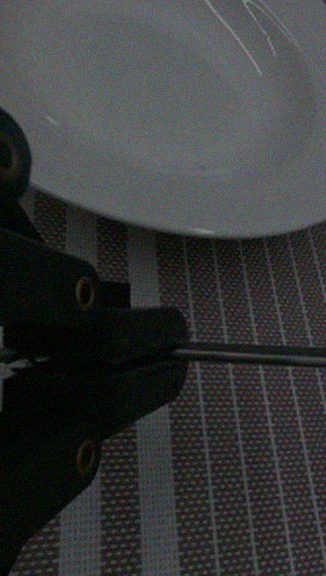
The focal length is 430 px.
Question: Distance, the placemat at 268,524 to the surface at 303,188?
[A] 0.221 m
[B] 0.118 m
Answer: B

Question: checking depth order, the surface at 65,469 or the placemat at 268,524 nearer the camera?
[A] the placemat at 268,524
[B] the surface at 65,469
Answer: B

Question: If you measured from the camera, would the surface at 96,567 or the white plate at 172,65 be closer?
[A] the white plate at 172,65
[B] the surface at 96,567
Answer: B

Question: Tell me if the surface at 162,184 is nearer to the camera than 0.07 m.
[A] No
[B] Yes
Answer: A

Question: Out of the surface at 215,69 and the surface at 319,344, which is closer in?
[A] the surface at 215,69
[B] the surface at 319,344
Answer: B

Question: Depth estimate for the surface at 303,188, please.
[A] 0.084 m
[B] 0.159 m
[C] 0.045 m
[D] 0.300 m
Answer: B

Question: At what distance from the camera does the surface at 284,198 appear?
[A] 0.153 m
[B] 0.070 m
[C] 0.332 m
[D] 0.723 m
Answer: A

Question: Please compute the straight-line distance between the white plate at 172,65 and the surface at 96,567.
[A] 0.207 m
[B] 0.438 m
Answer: A

